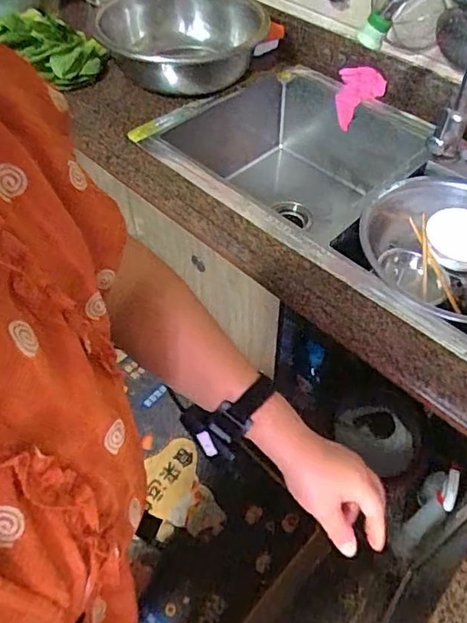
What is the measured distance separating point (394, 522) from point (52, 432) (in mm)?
1163

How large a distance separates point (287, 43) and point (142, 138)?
477 mm

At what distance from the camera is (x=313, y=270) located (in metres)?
0.82

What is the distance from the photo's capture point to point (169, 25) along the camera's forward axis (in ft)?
3.83

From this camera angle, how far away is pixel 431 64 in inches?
39.27

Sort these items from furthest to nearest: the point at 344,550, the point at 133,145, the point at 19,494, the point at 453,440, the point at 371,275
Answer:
1. the point at 453,440
2. the point at 133,145
3. the point at 371,275
4. the point at 344,550
5. the point at 19,494

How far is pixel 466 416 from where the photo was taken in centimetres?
66.5

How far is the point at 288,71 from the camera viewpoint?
114.2cm

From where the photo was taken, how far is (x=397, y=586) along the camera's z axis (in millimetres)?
1206

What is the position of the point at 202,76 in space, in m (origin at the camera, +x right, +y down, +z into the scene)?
(-0.064, -0.476, 1.014)

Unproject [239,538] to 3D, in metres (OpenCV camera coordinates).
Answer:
(0.021, 0.543, 1.348)

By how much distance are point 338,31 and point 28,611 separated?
3.917 feet

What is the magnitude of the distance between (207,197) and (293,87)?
0.43 m

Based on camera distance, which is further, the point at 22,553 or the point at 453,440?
the point at 453,440

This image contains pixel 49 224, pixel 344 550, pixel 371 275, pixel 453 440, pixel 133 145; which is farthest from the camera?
pixel 453 440

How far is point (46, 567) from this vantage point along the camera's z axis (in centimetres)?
26.1

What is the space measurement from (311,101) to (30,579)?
112.6 centimetres

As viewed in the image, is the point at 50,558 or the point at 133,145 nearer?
the point at 50,558

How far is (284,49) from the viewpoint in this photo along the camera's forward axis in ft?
4.00

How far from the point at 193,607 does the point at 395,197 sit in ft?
3.32

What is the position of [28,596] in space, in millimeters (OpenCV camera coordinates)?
(-88, 121, 252)

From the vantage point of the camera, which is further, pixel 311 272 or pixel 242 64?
pixel 242 64

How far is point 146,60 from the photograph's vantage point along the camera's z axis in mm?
964
